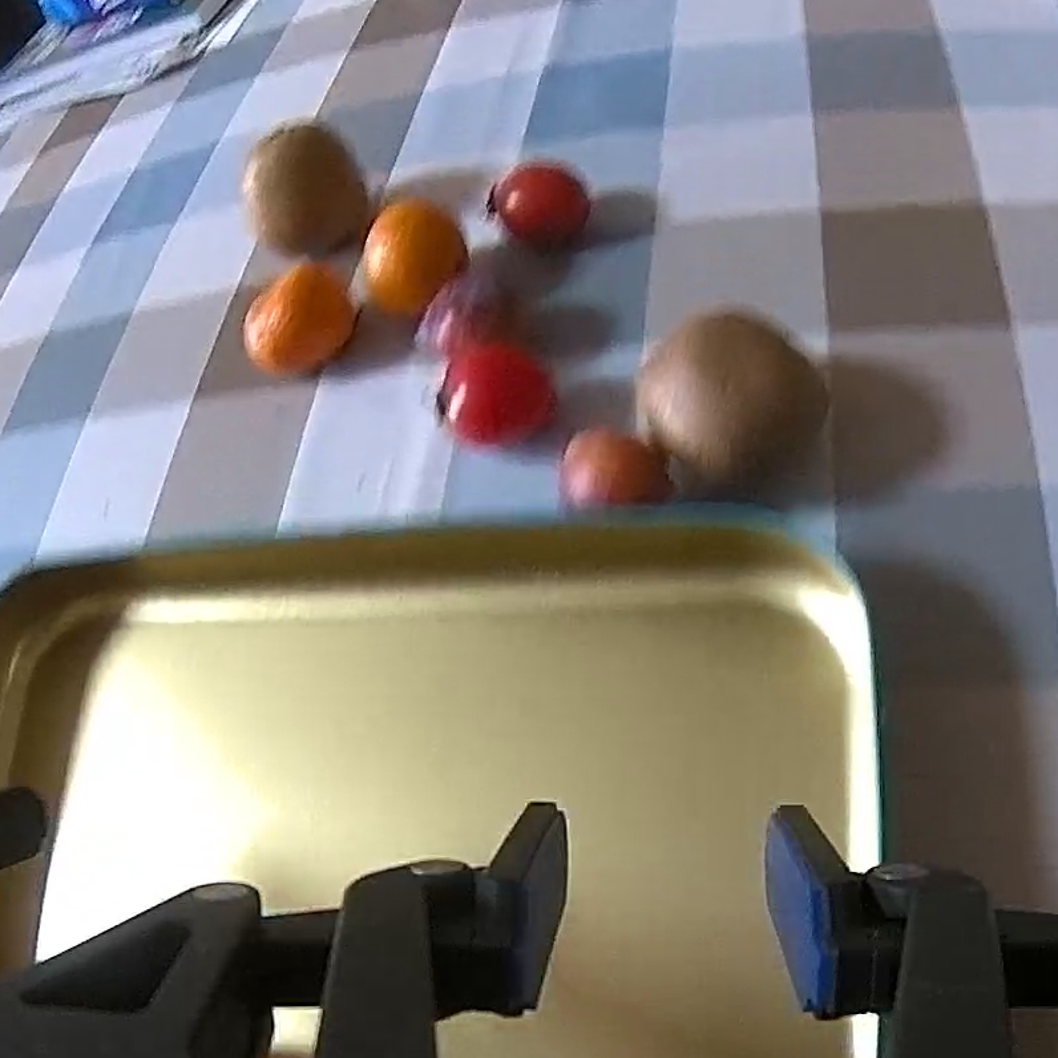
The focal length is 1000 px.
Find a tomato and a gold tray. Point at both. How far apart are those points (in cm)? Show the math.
Tomato: at (497, 395), depth ≈ 31.1 cm
Gold tray: at (429, 578), depth ≈ 30.0 cm
Gap across the image ≈ 6.2 cm
Depth gap = 31.1 - 30.0 = 1.1 cm
Total distance = √(gap across the image² + depth gap²) = √(6.2² + 1.1²) = 6.3 cm
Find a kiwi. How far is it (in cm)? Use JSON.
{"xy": [731, 398], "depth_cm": 27.3}
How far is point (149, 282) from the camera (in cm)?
42.7
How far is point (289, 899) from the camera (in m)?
0.270
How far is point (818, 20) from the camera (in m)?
0.423
